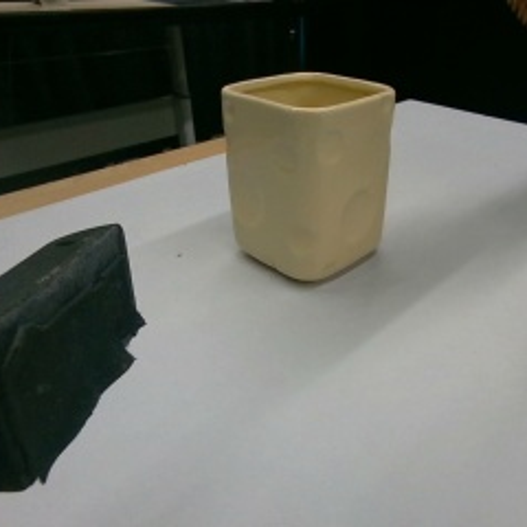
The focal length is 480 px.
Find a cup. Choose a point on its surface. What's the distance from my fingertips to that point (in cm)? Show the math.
Where the fingertips would meet: at (369, 272), depth: about 11.2 cm
Cup: at (306, 170), depth: about 25.4 cm
Forward = object depth - fingertip depth = 25.4 - 11.2 = 14.2 cm
Right of the fingertips: about -2.1 cm
Down from the fingertips: about -5.2 cm
Straight-line distance = sqrt(forward^2 + right^2 + down^2) = sqrt(14.2^2 + (-2.1)^2 + (-5.2)^2) = 15.3 cm
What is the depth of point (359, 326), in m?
0.269
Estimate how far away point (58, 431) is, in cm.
7.0
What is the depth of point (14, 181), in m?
1.601
